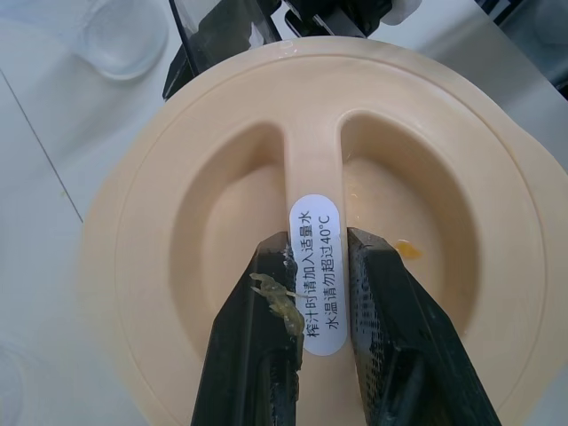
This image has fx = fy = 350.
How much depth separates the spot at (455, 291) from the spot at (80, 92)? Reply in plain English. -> Taking the spot at (455, 291) as the reference, the spot at (80, 92) is farther away by 22.0 centimeters.
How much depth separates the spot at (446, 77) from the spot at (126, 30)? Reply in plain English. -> Taking the spot at (446, 77) as the reference, the spot at (126, 30) is farther away by 21.0 centimeters.
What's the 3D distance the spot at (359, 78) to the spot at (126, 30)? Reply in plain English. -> A straight line from the spot at (359, 78) to the spot at (126, 30) would be 29.4 centimeters long.
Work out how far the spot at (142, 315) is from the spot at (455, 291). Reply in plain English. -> As the crow flies, the spot at (142, 315) to the spot at (455, 291) is 9.0 centimeters.
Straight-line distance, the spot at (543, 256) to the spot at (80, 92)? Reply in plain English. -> As the crow flies, the spot at (543, 256) to the spot at (80, 92) is 36.4 centimeters.
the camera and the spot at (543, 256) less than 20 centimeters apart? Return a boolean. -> true
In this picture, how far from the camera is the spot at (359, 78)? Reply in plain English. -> Along the camera's viewing axis, the spot at (359, 78) is 10.8 centimeters out.
